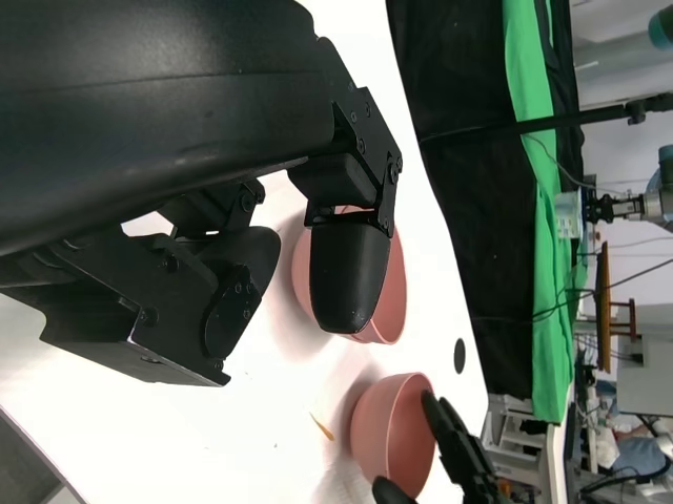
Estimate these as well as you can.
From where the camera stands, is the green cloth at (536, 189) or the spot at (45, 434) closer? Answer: the spot at (45, 434)
